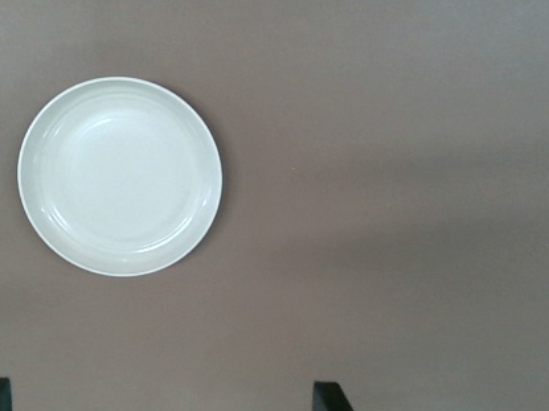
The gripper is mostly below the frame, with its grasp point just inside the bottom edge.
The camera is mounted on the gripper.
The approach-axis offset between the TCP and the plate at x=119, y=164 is 36 cm.
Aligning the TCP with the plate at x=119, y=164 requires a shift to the left.
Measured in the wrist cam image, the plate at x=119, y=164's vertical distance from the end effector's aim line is 6 cm up.
